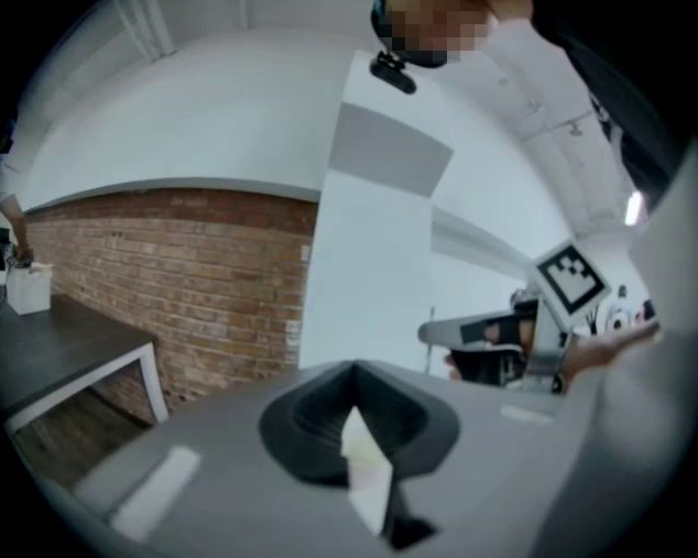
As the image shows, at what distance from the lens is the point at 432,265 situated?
783mm

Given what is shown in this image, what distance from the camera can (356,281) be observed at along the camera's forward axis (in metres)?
0.496

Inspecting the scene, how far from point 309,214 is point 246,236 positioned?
0.272 metres

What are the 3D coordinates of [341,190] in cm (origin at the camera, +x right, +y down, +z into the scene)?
(-2.3, -27.8, 48.7)

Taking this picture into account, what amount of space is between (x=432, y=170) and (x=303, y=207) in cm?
51.1

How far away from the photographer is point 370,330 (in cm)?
50.6

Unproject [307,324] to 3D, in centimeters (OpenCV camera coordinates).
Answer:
(-11.9, 13.1, 46.3)

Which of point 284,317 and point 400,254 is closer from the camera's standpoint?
point 400,254

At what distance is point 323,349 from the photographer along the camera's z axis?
473mm

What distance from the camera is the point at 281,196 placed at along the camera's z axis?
614 mm

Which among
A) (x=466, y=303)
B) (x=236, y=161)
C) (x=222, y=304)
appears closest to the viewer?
(x=236, y=161)

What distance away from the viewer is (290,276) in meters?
0.630

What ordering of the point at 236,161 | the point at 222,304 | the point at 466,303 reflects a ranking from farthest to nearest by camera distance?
the point at 466,303 > the point at 222,304 > the point at 236,161

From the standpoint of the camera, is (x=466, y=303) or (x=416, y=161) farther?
(x=466, y=303)

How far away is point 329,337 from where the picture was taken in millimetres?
477

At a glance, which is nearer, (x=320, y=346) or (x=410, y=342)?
(x=320, y=346)

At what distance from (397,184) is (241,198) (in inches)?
24.22

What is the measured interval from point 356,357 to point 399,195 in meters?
0.565

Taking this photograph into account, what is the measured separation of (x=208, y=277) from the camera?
550 mm

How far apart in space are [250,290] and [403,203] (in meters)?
0.656

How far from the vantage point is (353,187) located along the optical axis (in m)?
0.496

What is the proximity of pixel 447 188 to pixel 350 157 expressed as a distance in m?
0.485

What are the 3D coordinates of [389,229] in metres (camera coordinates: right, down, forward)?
(0.131, -0.163, 0.522)
